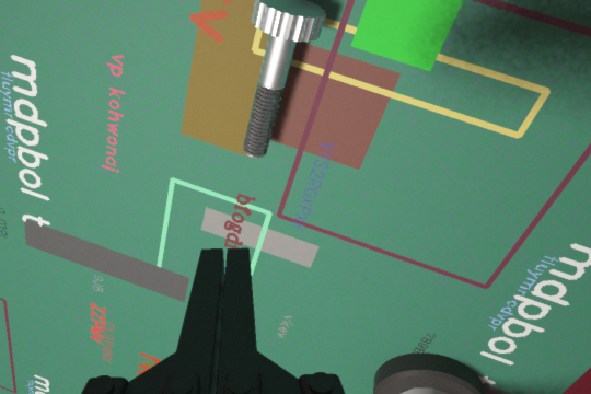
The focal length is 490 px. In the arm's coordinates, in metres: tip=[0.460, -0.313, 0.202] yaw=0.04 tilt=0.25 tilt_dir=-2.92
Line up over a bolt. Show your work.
Bolt: at (277, 61)
Going straight down, the gripper lands at: (320, 53)
Error right in the image ≈ -0.020 m
Error up in the image ≈ 0.003 m
Image right, in the arm's axes = (cos(yaw), sin(yaw)) = (cos(0.04), sin(0.04)) = (0.999, 0.040)
Image up, in the arm's axes = (-sin(yaw), cos(yaw)) = (-0.040, 0.999)
Move = error right * image right + error up * image up = -0.020 * (0.999, 0.040) + 0.003 * (-0.040, 0.999) = (-0.020, 0.002) m
New position = tip + move = (0.460, -0.313) + (-0.020, 0.002) = (0.440, -0.311) m
Length of the move = sqrt((-0.020)^2 + 0.002^2) = 0.02010 m
Lined up before moving (within 0.02 m)? 0.02010 >= 0.02, so no
